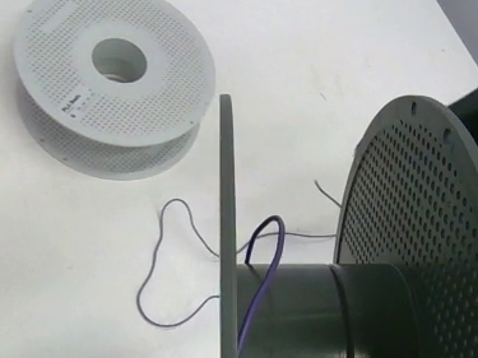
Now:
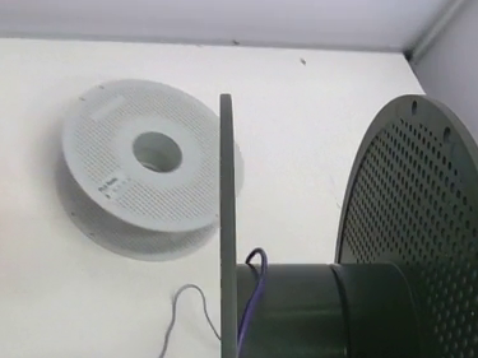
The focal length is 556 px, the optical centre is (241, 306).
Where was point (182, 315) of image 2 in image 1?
[170, 230]
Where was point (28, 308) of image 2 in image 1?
[11, 245]
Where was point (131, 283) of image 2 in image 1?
[113, 205]
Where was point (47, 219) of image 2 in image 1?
[16, 149]
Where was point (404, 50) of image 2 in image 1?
out of view
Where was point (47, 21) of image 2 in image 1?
out of view
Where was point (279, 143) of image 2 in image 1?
[251, 34]
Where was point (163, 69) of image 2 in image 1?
out of view
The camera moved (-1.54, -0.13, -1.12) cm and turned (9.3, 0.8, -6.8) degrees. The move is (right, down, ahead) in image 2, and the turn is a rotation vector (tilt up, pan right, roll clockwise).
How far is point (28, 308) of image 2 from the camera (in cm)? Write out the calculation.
Same point in image 1: (11, 245)
Lens distortion: small
Without the rotation = (11, 245) rotated by (-9.3, -0.8, 6.8) degrees = (7, 308)
Disparity in x = 7 - 28 = -21 px
Pixels from centre = 7 - 241 = -234 px
Depth = (focal length · move right - pixels from centre · move ahead) / disparity = (556 · (-1.54) - (-234) · (-1.12)) / (-21) = (-856.24 - 262.08) / (-21) = -1118.32 / (-21) = 53.3 cm
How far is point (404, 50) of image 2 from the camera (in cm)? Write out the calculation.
Same point in image 1: out of view, so can't triangulate
Estimated depth ≈ 97.9 cm
